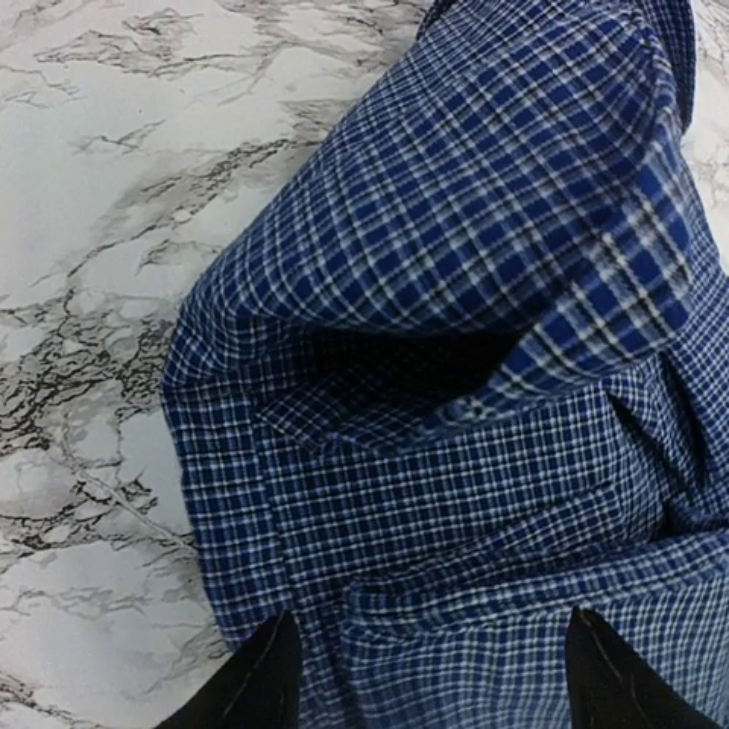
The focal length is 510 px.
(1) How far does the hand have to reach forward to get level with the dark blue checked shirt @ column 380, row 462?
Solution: roughly 7.8 cm
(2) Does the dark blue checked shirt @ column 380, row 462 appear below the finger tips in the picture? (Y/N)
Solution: N
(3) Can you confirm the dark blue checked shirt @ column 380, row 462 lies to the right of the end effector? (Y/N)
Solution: N
